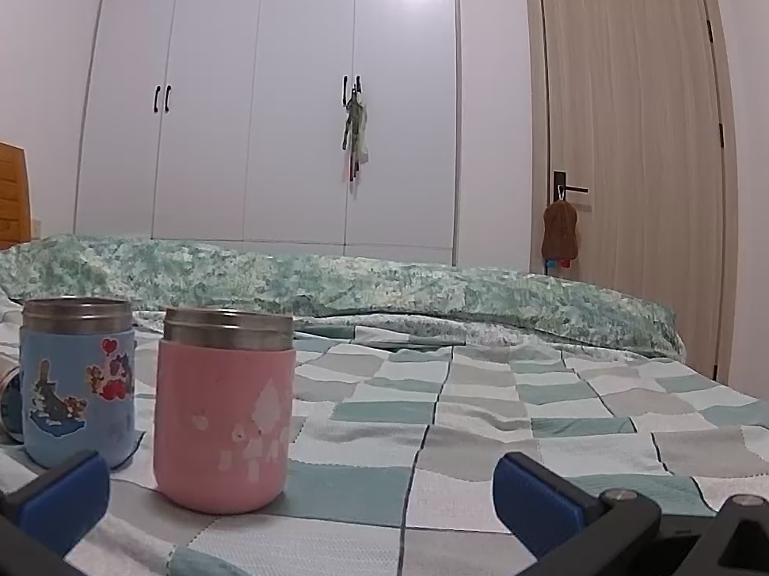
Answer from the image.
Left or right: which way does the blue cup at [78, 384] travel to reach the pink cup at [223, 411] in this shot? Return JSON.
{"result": "right"}
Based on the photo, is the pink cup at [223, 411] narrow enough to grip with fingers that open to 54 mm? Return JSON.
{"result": false}
